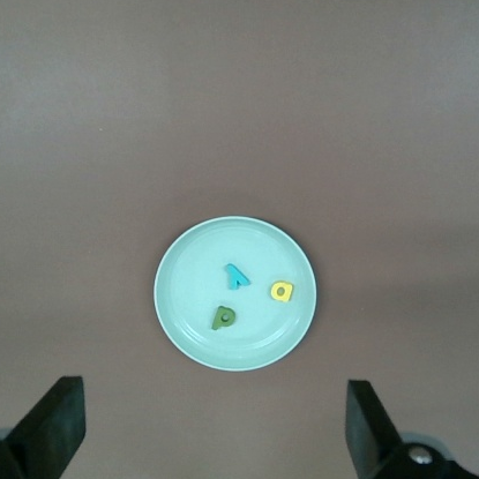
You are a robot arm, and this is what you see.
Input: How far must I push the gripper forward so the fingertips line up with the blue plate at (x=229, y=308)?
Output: 0.397 m
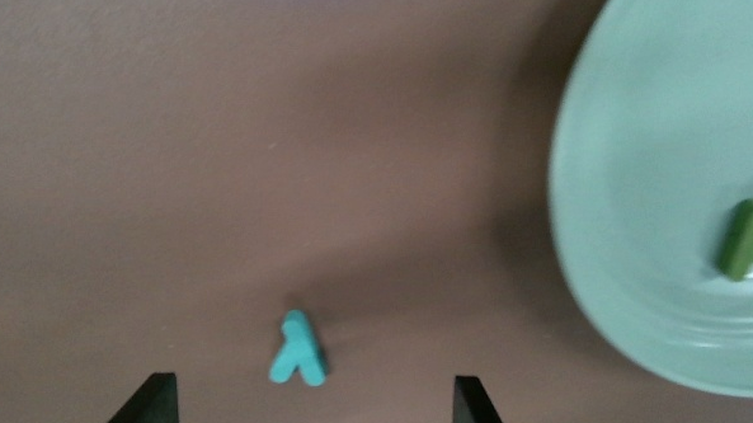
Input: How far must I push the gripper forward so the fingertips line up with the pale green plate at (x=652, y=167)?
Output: 0.023 m
